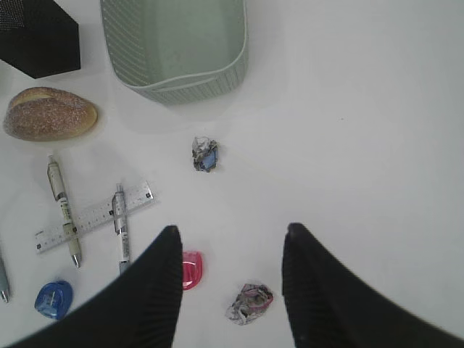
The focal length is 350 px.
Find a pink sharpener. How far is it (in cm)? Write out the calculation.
Pixel: (191, 269)
Opposite edges: (193, 251), (193, 287)
Size in the image = 287 - 251 = 36 px
True size ≈ 3.9 cm
Depth = focal length · true size / size in the image = 350 · 3.9 / 36 = 37.9 cm
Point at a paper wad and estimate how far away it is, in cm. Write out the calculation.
Pixel: (249, 302)
Opposite edges: (237, 323), (263, 285)
Size in the image = √((263 - 237)² + (323 - 285)²) = 46 px
True size ≈ 5.0 cm
Depth = focal length · true size / size in the image = 350 · 5.0 / 46 = 38.0 cm
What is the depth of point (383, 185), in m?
0.401
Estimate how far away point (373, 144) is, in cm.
41.2
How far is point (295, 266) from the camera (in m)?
0.100
